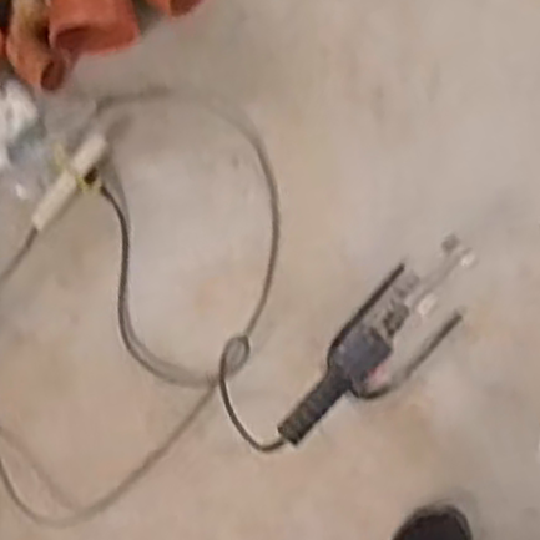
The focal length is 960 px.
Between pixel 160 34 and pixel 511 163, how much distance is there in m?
0.518

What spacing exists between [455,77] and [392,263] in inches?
11.16

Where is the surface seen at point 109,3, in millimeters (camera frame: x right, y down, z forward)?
(-218, -363, 1300)

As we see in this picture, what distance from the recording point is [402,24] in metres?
1.338

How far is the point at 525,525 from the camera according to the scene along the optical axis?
1.220 metres

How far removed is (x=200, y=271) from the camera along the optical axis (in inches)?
51.40

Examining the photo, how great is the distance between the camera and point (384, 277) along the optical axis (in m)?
1.281

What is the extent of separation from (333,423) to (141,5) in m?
0.619

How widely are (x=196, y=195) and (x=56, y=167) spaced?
0.628 ft

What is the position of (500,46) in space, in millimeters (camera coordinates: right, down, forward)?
(331, -320, 1338)

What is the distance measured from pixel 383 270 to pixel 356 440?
0.227m

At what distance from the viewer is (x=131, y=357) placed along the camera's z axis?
128.6 cm

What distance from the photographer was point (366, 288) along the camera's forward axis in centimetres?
128.2

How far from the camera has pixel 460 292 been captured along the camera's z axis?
1254mm

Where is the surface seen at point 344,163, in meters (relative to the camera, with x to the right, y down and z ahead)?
(0.104, -0.148, 1.320)

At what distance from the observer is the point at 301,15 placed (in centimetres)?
134.8

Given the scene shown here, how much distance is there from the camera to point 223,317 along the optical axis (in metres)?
1.292

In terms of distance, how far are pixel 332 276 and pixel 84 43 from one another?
46.4cm
